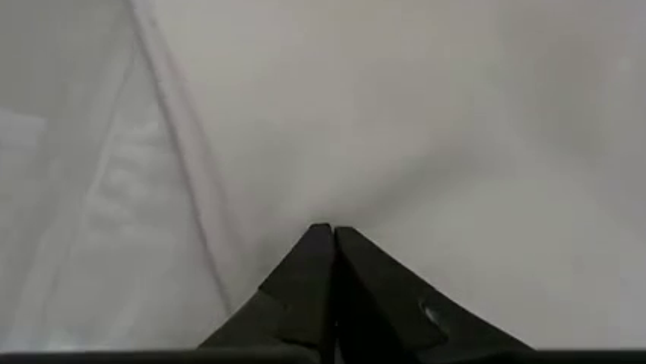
Of the point at <348, 54> and the point at <84, 306>, the more distant from the viewpoint is the point at <348, 54>.
Measured in 3D, the distance from the point at <601, 2> to the point at <348, 54> is 3.7 inches.
The range offset of the point at <601, 2> beyond the point at <254, 273> is 2.1 inches.
Seen from the camera, the point at <522, 148> lies at a depth of 6.0 inches.
Comparing how far the point at <260, 317> and the point at <110, 54> are from the camera, the nearer is the point at <260, 317>.
